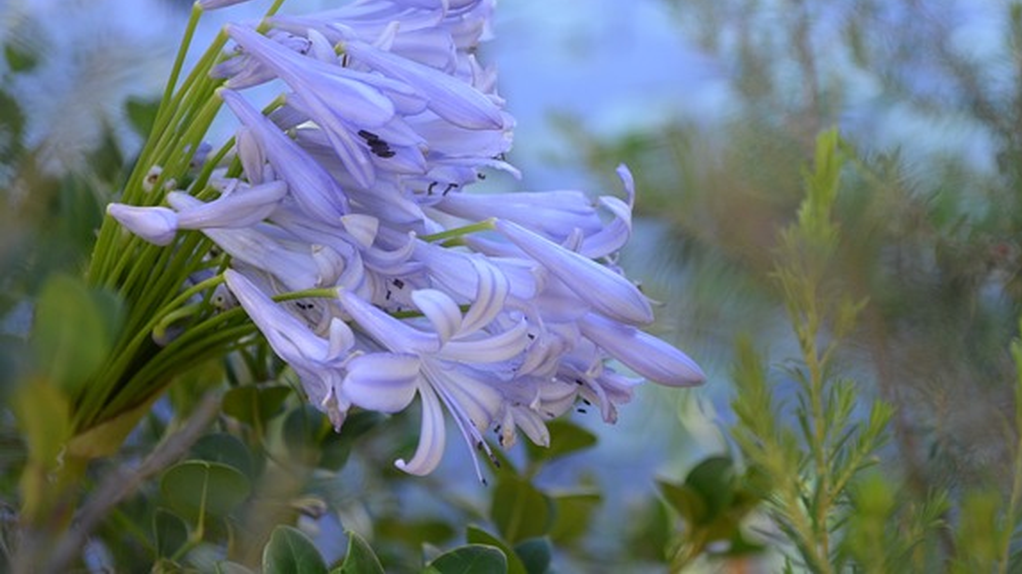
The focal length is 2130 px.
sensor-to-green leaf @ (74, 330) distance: 50.3 cm
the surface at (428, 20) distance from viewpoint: 65.7 cm
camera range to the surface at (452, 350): 60.7 cm
